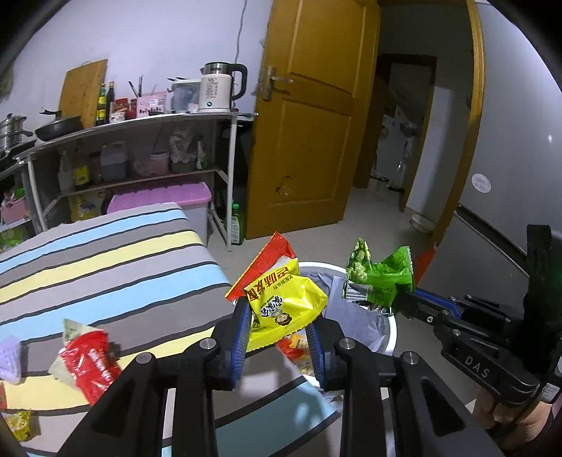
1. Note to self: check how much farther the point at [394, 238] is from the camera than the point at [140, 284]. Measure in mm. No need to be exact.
1390 mm
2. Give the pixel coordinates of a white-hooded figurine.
no white-hooded figurine in this image
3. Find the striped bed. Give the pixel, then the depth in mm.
[105, 267], 253 mm
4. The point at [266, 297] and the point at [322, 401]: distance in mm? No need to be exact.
142 mm
